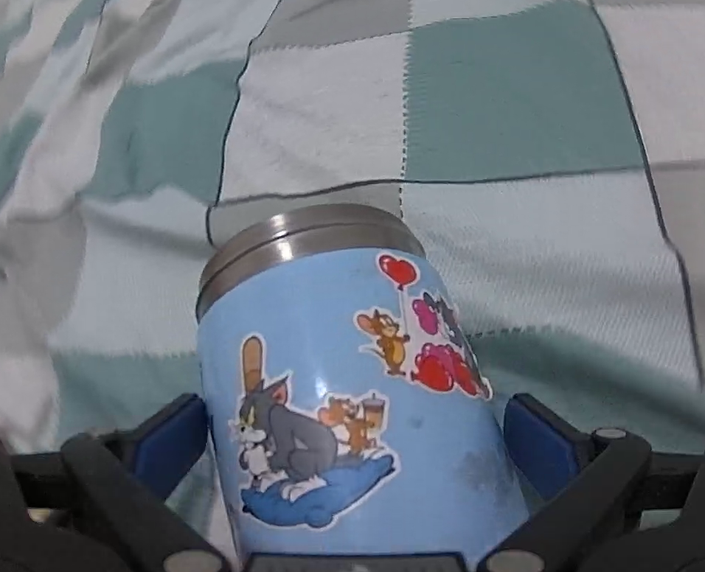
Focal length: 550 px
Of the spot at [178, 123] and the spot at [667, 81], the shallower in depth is the spot at [667, 81].
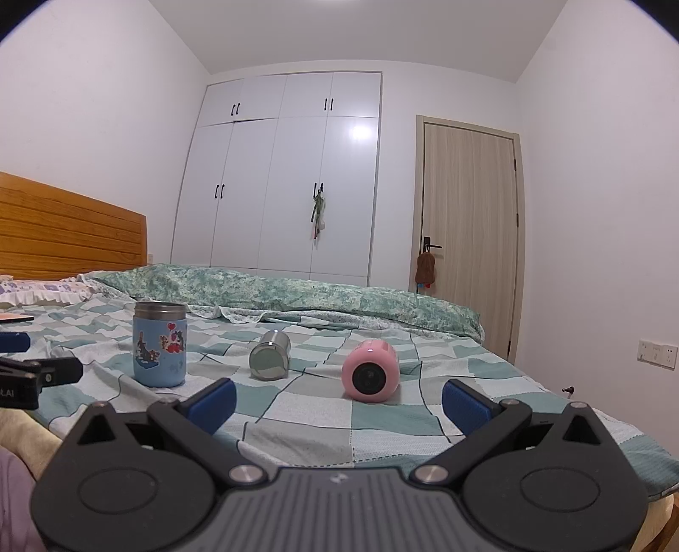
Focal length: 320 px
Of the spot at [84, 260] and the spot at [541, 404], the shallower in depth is the spot at [541, 404].
